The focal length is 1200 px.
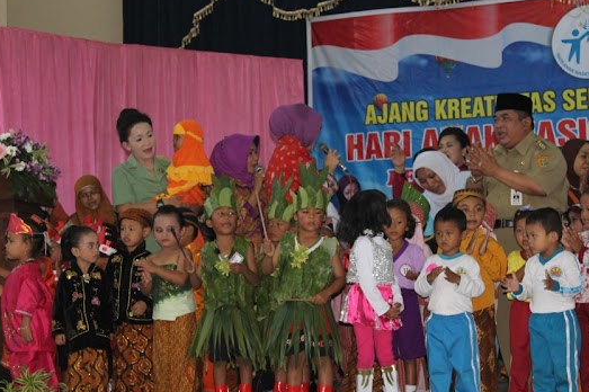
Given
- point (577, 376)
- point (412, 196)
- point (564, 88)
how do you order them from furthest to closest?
point (564, 88) > point (412, 196) > point (577, 376)

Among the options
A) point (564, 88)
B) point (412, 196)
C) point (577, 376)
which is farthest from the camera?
point (564, 88)

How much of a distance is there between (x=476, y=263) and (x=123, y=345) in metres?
1.88

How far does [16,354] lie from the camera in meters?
6.16

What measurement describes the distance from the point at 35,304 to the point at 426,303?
6.62ft

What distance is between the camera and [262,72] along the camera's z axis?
10.1 m

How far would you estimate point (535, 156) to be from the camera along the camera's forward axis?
6.45 m

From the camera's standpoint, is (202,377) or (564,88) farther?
(564,88)

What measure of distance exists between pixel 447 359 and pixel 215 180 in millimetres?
1477

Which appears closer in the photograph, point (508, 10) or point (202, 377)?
point (202, 377)

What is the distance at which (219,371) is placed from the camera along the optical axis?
5957 mm

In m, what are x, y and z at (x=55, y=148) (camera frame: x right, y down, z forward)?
(-1.83, -0.37, 9.23)

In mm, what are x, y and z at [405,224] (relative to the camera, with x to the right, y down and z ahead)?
(563, 145, 6036)

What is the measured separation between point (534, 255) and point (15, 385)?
8.73 ft

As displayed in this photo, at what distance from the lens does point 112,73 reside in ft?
31.9

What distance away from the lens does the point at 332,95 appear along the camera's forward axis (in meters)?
10.00

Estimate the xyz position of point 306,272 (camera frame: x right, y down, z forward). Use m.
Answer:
(0.06, 0.37, 5.78)

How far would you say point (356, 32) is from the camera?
9.96 metres

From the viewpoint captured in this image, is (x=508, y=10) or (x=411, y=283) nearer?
(x=411, y=283)

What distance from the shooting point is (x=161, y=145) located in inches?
390

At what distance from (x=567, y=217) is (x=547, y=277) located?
3.10ft

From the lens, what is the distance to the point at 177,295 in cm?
605

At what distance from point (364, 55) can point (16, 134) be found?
3803mm
